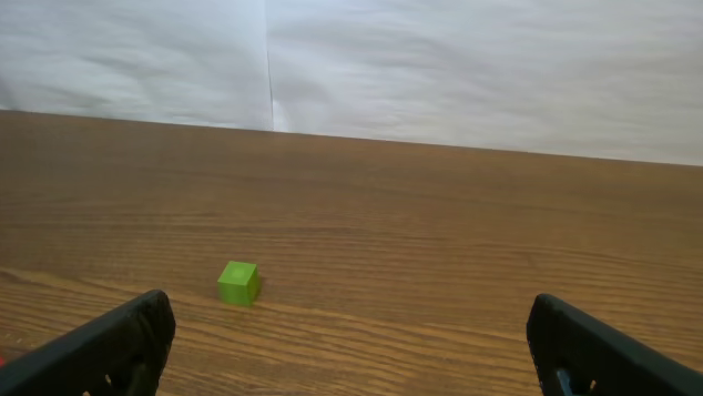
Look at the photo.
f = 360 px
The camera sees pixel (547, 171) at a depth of 21.6 in.
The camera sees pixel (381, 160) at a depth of 22.5 in.
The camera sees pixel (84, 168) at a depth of 20.7 in.
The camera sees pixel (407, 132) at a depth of 24.7 in.
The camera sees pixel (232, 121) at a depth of 26.2 in.
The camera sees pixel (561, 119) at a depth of 22.7 in.
